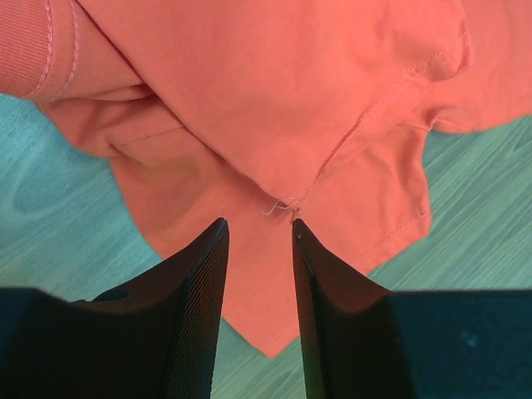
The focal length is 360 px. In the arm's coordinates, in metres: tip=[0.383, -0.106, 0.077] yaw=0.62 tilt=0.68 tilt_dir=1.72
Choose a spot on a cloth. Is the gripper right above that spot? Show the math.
Cloth: pixel (259, 93)
Spot straight below the gripper: (229, 186)
Error right in the image: about 0.012 m
Error up in the image: about 0.049 m
Image right, in the arm's axes = (cos(yaw), sin(yaw)) = (cos(0.62), sin(0.62)) = (0.814, 0.581)
Image up, in the arm's axes = (-sin(yaw), cos(yaw)) = (-0.581, 0.814)
Move = error right * image right + error up * image up = 0.012 * (0.814, 0.581) + 0.049 * (-0.581, 0.814) = (-0.019, 0.047) m
Target = tip + move = (0.383, -0.106) + (-0.019, 0.047) = (0.364, -0.059) m
Distance to move = sqrt((-0.019)^2 + 0.047^2) = 0.051 m
Lined up (within 0.02 m)? 0.051 >= 0.02, so no
